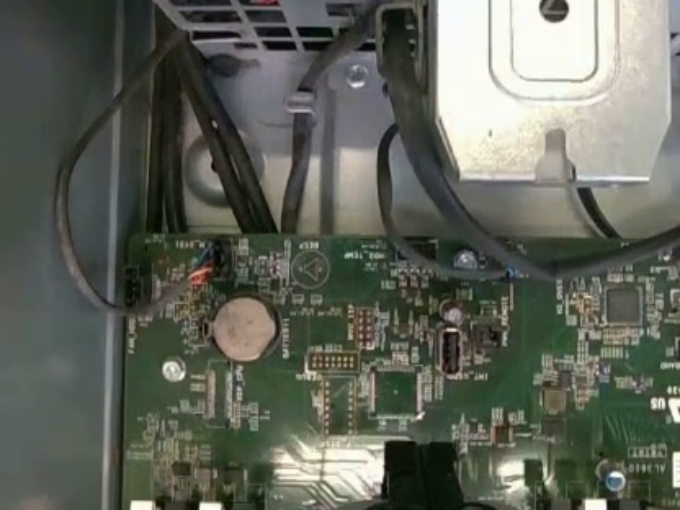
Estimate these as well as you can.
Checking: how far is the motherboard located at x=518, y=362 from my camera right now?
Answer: Roughly 208 millimetres
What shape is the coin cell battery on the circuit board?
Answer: The battery is round, like a flat disc.
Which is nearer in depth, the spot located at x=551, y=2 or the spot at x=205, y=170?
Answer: The spot located at x=551, y=2
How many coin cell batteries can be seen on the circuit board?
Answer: Just one
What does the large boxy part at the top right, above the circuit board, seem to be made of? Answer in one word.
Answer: Metal
